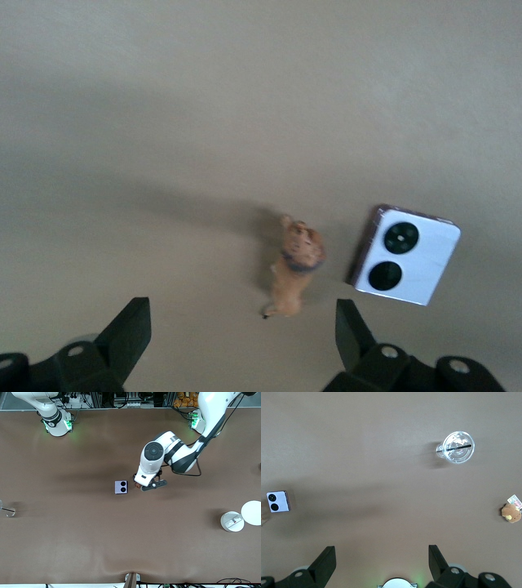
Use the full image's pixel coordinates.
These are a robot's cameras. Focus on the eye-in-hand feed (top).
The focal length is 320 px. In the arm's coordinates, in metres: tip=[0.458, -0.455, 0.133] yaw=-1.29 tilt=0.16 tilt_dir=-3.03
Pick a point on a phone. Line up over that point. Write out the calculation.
Phone: pixel (406, 256)
Where the gripper would land: (256, 230)
Offset right in the picture ≈ 0.136 m
Offset up in the picture ≈ -0.020 m
Picture right, in the arm's axes = (cos(yaw), sin(yaw)) = (cos(-1.29), sin(-1.29)) = (0.277, -0.961)
Picture up, in the arm's axes = (-sin(yaw), cos(yaw)) = (0.961, 0.277)
Move = offset right × picture right + offset up × picture up = 0.136 × (0.277, -0.961) + (-0.020) × (0.961, 0.277) = (0.018, -0.136) m
Target = tip + move = (0.458, -0.455) + (0.018, -0.136) = (0.476, -0.591) m
Distance to move = √(0.018² + (-0.136)²) = 0.137 m
Lined up before moving (within 0.02 m)? 0.137 ≥ 0.02, so no
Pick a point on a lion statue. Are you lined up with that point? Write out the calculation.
Lion statue: pixel (294, 265)
Where the gripper would land: (256, 230)
Offset right in the picture ≈ 0.031 m
Offset up in the picture ≈ -0.002 m
Picture right, in the arm's axes = (cos(yaw), sin(yaw)) = (cos(-1.29), sin(-1.29)) = (0.277, -0.961)
Picture up, in the arm's axes = (-sin(yaw), cos(yaw)) = (0.961, 0.277)
Move = offset right × picture right + offset up × picture up = 0.031 × (0.277, -0.961) + (-0.002) × (0.961, 0.277) = (0.007, -0.030) m
Target = tip + move = (0.458, -0.455) + (0.007, -0.030) = (0.465, -0.485) m
Distance to move = √(0.007² + (-0.030)²) = 0.031 m
Lined up (within 0.02 m)? 0.031 ≥ 0.02, so no
